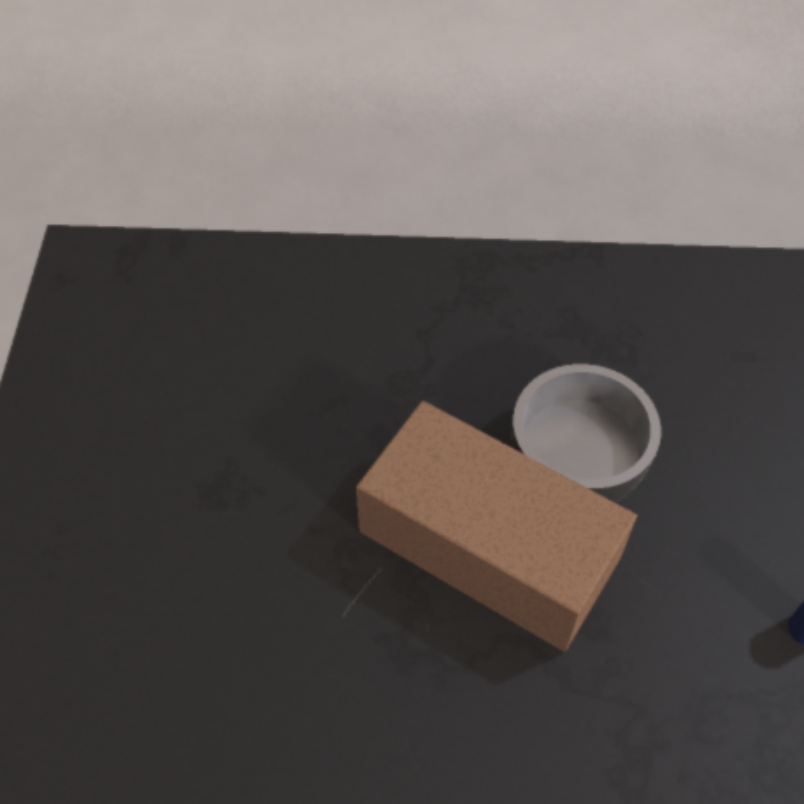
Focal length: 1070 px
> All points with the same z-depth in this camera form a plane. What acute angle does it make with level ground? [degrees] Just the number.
34
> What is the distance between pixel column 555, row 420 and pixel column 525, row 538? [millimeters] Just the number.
86
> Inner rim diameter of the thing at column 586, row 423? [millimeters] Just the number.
54
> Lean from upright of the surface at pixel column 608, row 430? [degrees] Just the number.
90
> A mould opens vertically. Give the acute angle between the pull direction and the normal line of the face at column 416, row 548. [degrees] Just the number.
90
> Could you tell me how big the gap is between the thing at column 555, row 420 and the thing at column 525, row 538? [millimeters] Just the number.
5
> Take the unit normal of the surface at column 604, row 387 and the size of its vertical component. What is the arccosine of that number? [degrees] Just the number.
87
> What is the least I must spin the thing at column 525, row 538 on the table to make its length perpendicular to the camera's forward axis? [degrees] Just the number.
33
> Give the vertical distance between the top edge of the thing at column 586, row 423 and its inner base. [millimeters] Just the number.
20
